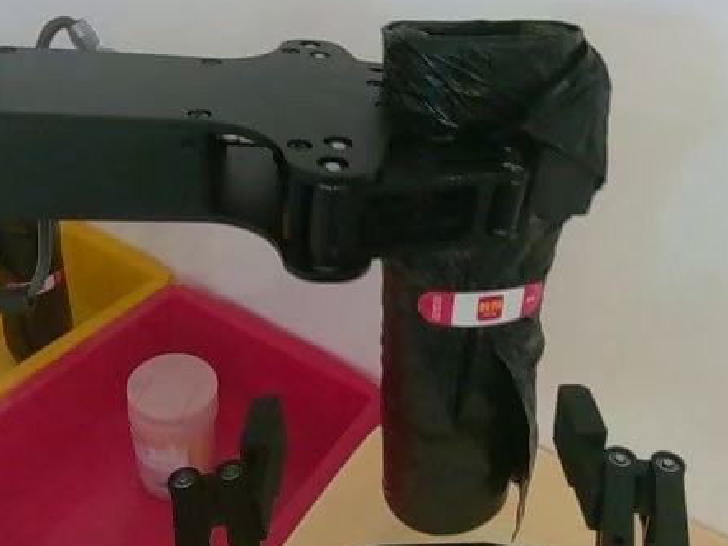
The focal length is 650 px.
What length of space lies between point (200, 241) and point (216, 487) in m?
0.32

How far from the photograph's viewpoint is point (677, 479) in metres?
0.14

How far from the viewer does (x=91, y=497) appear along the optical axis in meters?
0.39

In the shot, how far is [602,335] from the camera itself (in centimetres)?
33.1

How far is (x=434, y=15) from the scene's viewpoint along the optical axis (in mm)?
295

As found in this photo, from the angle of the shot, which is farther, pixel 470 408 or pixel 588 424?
pixel 470 408

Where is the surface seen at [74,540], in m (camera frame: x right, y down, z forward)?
(-0.163, 0.151, 0.372)

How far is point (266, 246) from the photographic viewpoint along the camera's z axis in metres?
0.42

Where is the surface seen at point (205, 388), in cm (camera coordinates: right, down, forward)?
(-8.9, 6.5, 37.0)

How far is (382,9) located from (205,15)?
0.11 m

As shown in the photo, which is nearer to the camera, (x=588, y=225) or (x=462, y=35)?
(x=462, y=35)

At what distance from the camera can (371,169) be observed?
123 millimetres

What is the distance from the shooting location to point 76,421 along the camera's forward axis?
41.0 cm

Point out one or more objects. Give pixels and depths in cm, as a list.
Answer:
- garbage bag [462, 367]: 17.8 cm

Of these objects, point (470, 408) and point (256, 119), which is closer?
point (256, 119)

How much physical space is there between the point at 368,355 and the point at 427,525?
0.21 meters

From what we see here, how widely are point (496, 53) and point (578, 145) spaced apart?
28 millimetres

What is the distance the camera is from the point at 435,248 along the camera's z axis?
0.461 feet
